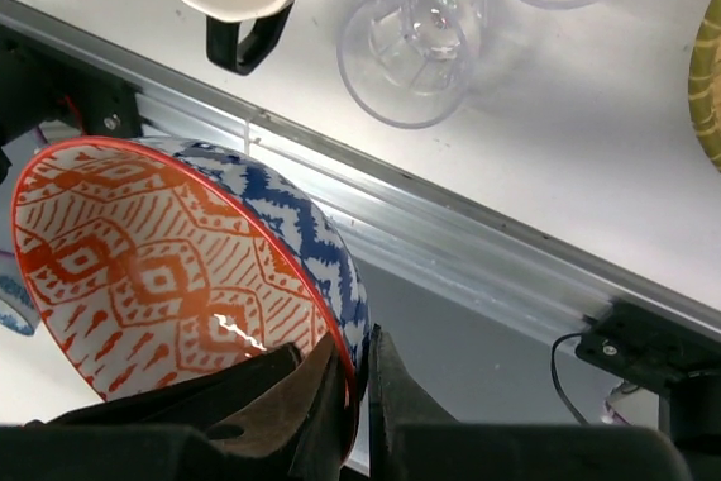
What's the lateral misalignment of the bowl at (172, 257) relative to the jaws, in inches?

Left: 2.8 in.

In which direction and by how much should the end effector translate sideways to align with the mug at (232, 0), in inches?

Left: 2.0 in.

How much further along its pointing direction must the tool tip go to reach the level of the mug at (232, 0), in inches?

4.8 in.

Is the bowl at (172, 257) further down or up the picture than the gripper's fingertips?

Up.

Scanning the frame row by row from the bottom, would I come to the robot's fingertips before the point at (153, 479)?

No.

